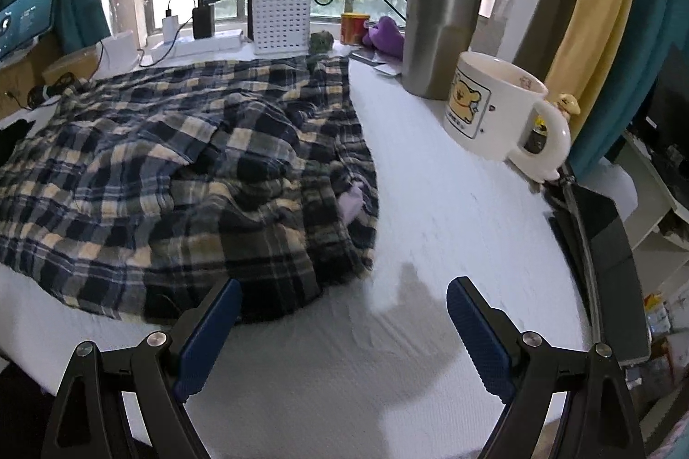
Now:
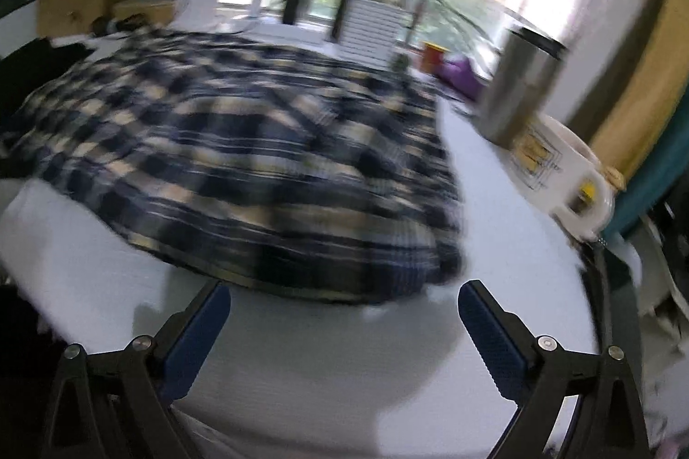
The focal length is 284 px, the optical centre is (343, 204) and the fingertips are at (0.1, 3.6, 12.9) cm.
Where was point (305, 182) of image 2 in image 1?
[178, 212]
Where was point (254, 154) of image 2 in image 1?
[140, 196]
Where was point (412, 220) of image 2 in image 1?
[283, 226]
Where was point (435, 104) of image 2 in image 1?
[347, 76]
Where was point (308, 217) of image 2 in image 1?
[176, 250]
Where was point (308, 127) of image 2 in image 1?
[191, 150]
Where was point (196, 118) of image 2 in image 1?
[101, 174]
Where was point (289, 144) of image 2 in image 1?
[161, 179]
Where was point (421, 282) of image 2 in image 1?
[317, 287]
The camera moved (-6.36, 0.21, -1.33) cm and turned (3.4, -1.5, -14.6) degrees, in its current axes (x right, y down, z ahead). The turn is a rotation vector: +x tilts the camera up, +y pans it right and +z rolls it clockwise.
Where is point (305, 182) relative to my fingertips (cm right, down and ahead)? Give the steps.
Match in image 1: (178, 212)
Lens distortion: too large to triangulate
Depth ≈ 14.7 cm
Right of the camera = (x - centre x) × depth / focal length = (305 - 343) × 14.7 / 284 = -2.0 cm
Down from the camera = (y - centre y) × depth / focal length = (182 - 204) × 14.7 / 284 = -1.1 cm
From the fingertips = (right, down, depth) - fingertips = (-2.0, -1.1, 14.7) - (0.1, 3.6, 12.9) = (-2.1, -4.7, 1.8) cm
Would closing now pinch that exact spot? no
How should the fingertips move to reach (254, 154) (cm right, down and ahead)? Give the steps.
Match in image 1: (140, 196)
Lens distortion: too large to triangulate
Depth ≈ 15.8 cm
Right of the camera ≈ -5.2 cm
Down from the camera ≈ -2.9 cm
From the fingertips = (right, down, depth) - fingertips = (-5.2, -2.9, 15.8) - (0.1, 3.6, 12.9) = (-5.3, -6.5, 2.9) cm
Would closing now pinch that exact spot? no
